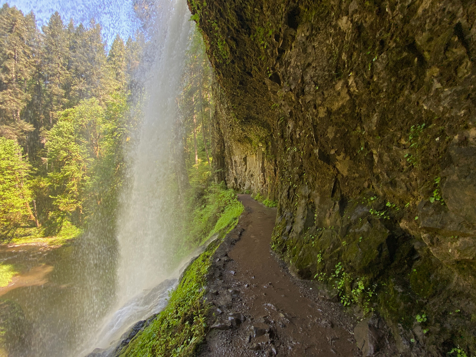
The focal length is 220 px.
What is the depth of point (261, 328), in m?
3.100
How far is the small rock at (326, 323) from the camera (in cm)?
319.9
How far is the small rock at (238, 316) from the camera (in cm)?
338.5
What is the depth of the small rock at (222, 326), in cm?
314.8
